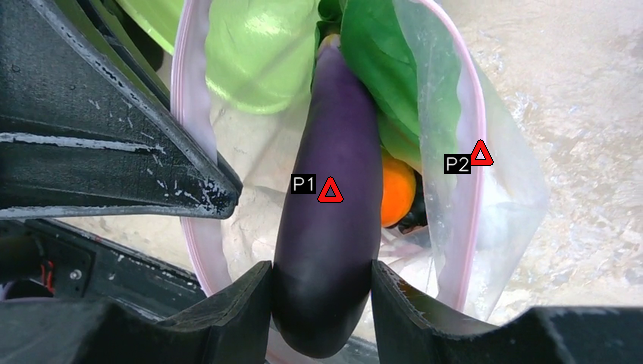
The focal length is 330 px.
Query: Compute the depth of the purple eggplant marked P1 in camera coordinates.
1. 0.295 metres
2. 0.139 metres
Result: 2
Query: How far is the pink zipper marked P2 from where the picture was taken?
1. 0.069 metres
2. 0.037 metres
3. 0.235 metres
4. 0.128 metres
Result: 4
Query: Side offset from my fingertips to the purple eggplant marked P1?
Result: 0.004 metres right.
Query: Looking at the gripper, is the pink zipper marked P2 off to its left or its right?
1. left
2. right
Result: 2
